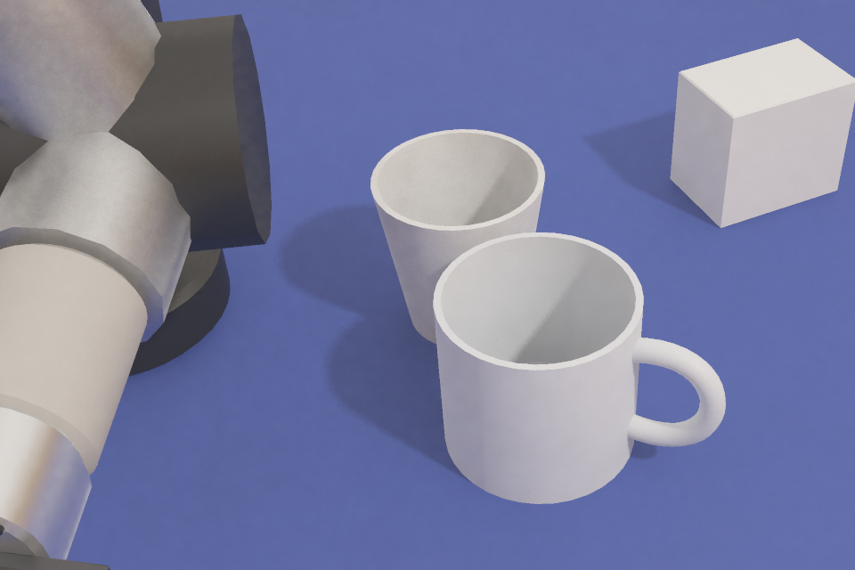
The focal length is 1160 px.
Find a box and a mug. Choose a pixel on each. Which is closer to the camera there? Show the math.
Box: at (761, 131), depth ≈ 57.7 cm
Mug: at (560, 404), depth ≈ 44.1 cm
Comparison: 44.1 < 57.7
Closer: mug
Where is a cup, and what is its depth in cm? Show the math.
Location: (451, 196)
Opposite edges: (395, 266), (510, 137)
Size in the image = √((510 - 395)² + (266 - 137)²) = 173 px
True size ≈ 8.2 cm
Distance from the camera = focal length × true size / size in the image = 1160 × 8.2 / 173 = 55.0 cm
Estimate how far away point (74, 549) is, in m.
0.478
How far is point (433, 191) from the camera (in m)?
0.563
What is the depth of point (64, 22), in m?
0.358
